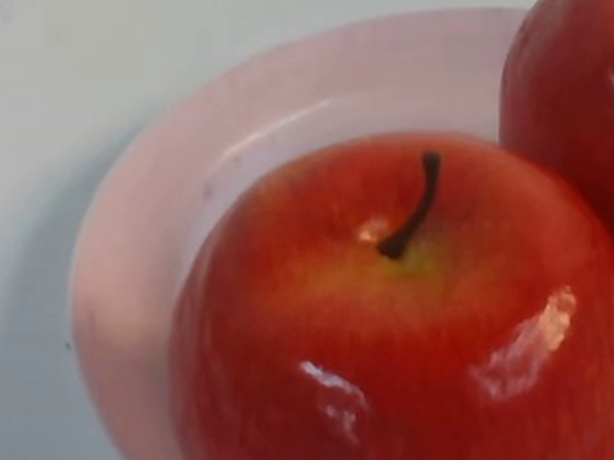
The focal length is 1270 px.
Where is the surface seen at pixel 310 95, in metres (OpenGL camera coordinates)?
(0.001, 0.035, -0.328)

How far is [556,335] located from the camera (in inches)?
7.56

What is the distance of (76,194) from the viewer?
31.4cm

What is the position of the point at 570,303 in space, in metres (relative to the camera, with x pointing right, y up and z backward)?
(0.040, -0.011, -0.195)

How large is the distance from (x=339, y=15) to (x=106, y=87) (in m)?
0.072

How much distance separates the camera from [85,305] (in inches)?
10.42

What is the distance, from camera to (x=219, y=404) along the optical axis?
0.198 meters

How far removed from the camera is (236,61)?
35.3 cm

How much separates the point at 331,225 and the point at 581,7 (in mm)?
79

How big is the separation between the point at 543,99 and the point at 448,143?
0.037 m

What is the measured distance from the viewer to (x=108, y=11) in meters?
0.371

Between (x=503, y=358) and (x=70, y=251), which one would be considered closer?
(x=503, y=358)

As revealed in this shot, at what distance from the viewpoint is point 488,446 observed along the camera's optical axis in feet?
0.611

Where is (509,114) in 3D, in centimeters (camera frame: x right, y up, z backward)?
(4.2, 2.4, -26.3)

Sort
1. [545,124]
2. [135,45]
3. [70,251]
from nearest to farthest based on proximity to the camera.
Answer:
1. [545,124]
2. [70,251]
3. [135,45]

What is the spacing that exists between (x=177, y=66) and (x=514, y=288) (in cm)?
18.0

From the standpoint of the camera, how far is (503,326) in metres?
0.190

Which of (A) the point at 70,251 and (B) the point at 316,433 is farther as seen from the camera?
(A) the point at 70,251

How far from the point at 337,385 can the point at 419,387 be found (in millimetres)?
12

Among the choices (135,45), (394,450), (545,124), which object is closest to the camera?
(394,450)

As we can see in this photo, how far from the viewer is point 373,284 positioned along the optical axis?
7.68 inches

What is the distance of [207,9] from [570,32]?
0.496ft

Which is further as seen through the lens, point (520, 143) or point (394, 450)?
point (520, 143)
